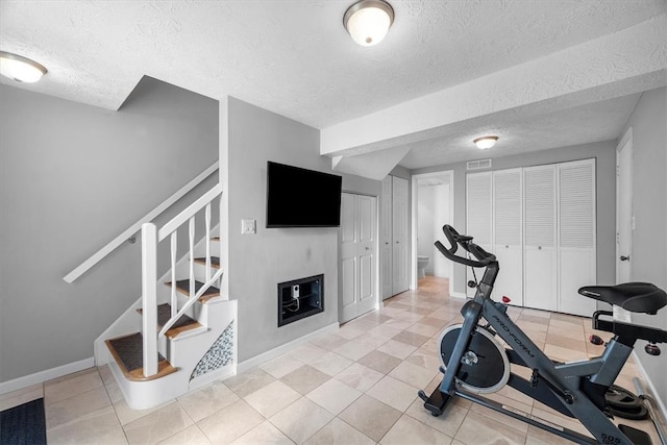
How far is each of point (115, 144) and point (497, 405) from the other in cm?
384

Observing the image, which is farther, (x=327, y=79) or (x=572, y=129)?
(x=572, y=129)

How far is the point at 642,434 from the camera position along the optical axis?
1657 millimetres

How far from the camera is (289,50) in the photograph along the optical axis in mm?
1760

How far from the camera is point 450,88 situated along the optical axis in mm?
2197

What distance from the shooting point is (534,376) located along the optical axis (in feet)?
5.73

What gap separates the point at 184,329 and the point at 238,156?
4.89 ft

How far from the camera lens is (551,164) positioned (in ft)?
13.6

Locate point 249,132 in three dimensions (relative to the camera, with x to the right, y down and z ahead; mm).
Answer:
(-763, -815, 2559)

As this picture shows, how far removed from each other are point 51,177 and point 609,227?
20.4 feet

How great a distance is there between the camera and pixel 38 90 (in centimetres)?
226

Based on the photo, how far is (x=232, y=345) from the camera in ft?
8.11

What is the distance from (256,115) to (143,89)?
1.30m

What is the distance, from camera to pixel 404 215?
17.4 feet

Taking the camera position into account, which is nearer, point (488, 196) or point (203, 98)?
point (203, 98)

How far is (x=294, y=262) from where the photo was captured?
9.73 feet

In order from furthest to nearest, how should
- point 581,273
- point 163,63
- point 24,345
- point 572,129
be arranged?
point 581,273 → point 572,129 → point 24,345 → point 163,63

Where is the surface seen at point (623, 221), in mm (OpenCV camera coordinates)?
(3247, -12, 3148)

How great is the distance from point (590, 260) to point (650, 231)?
222 centimetres

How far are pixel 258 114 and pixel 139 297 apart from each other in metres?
2.17

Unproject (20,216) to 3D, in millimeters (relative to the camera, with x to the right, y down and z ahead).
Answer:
(-2491, -50, 2238)

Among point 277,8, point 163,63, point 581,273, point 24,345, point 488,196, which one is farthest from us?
point 488,196

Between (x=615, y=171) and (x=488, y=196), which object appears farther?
(x=488, y=196)
